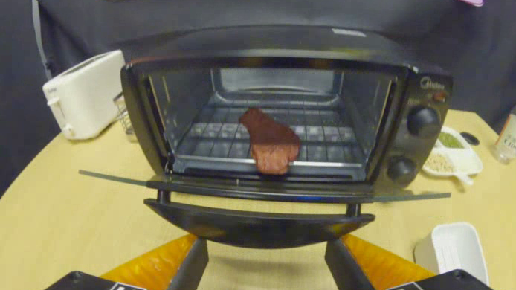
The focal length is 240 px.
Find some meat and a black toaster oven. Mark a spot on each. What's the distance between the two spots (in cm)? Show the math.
Meat: at (273, 140), depth ≈ 28.3 cm
Black toaster oven: at (336, 82), depth ≈ 43.3 cm
Offset across the image ≈ 17.9 cm
Depth offset = 43.3 - 28.3 = 15.0 cm
Straight-line distance = √(offset across the image² + depth offset²) = √(17.9² + 15.0²) = 23.4 cm
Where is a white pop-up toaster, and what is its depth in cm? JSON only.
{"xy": [81, 91], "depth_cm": 34.8}
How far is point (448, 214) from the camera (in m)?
0.251
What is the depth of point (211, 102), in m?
0.412
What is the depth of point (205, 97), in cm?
38.9
